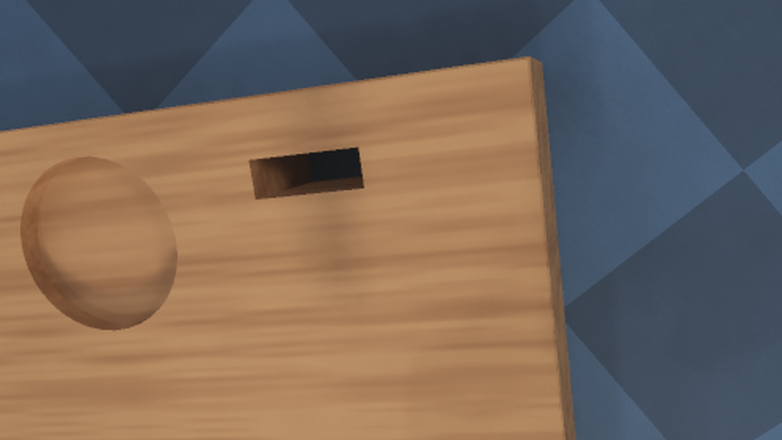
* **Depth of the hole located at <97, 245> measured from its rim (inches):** 0.2 inches
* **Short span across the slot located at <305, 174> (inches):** 0.3 inches
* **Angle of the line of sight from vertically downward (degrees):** 18 degrees
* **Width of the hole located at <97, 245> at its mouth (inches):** 1.7 inches
